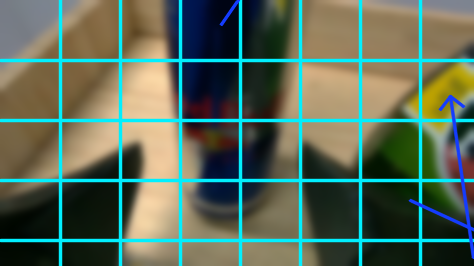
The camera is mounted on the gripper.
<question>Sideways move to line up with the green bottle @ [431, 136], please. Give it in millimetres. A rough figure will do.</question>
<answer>61 mm right</answer>
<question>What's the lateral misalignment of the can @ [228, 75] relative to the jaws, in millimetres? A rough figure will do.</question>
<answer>5 mm right</answer>
